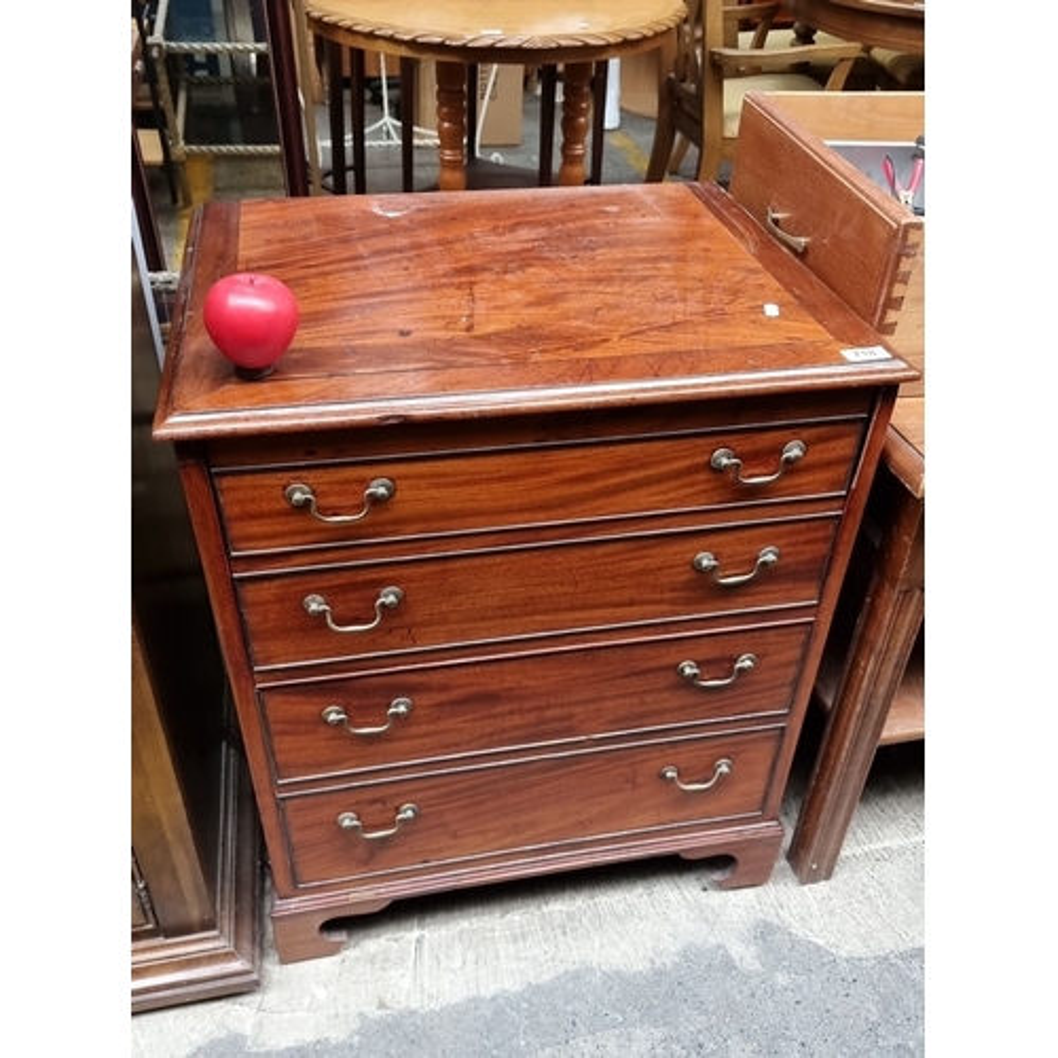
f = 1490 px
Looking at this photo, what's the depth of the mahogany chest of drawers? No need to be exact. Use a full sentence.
Judging by eye, the mahogany chest of drawers is 1.3 metres from the camera.
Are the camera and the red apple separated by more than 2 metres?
no
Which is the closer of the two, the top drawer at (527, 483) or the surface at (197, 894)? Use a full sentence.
Looking at the top drawer at (527, 483) and the surface at (197, 894), the camera sits closer to the top drawer at (527, 483).
